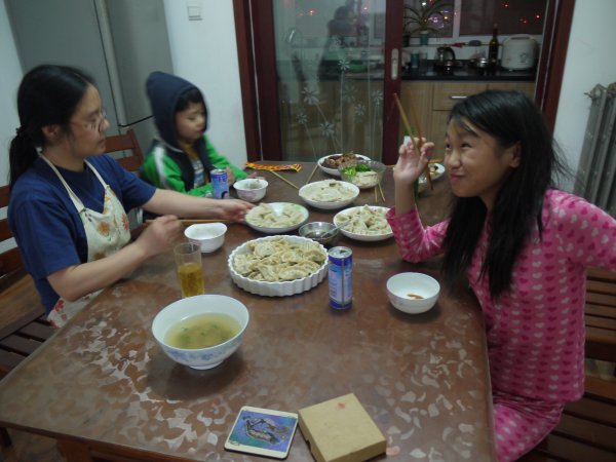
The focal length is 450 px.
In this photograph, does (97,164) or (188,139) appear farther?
(188,139)

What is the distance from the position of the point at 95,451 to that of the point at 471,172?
96 centimetres

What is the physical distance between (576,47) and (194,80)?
265 centimetres

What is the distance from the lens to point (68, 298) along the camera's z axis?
3.87 ft

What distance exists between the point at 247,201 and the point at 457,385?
3.79ft

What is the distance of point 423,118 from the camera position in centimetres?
410

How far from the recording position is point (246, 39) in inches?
130

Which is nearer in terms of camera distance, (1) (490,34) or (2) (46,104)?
(2) (46,104)

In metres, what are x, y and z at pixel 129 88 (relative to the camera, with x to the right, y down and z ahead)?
(-1.15, -0.92, 2.88)

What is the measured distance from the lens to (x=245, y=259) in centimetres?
124

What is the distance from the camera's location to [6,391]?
0.85 meters

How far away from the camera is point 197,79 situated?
3.45 meters

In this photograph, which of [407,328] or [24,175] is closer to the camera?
[407,328]

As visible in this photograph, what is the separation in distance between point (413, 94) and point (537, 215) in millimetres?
3259

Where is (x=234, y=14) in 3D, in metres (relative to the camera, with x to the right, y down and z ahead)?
(-0.53, -1.55, 3.20)

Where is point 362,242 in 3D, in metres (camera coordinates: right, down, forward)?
(0.17, 0.04, 1.40)

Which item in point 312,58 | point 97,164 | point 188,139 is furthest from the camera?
point 312,58

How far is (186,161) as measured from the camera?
6.56 ft

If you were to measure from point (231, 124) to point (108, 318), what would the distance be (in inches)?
106

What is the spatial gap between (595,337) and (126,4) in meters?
2.99

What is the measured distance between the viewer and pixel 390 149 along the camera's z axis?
3.65 meters

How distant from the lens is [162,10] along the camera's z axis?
321cm

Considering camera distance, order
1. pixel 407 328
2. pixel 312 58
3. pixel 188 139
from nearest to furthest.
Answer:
pixel 407 328 → pixel 188 139 → pixel 312 58
